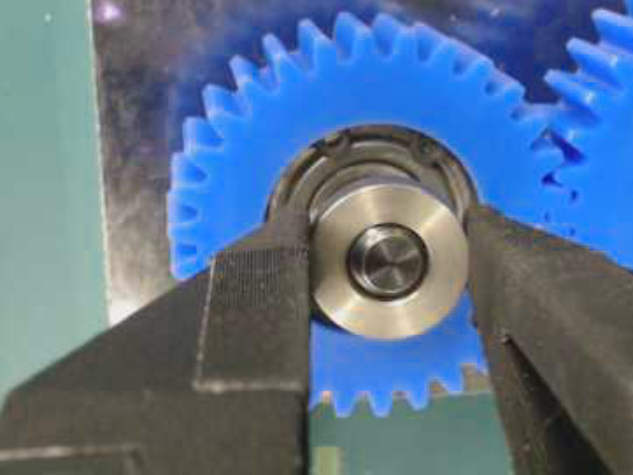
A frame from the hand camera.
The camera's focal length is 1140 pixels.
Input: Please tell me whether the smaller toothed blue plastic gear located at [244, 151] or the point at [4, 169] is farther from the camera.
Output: The point at [4, 169] sits farther back.
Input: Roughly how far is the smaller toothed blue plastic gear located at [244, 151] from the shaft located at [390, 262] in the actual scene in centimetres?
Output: Roughly 3.0 centimetres.
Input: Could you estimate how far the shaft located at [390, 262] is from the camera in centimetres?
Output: Somewhere near 16.6 centimetres.
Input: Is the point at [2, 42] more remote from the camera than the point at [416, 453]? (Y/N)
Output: N.
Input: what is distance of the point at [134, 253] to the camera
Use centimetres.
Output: I'd estimate 21.6 centimetres.
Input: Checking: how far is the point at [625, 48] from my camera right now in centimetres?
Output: Somewhere near 18.8 centimetres.
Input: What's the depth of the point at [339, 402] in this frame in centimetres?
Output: Looks like 19.1 centimetres.
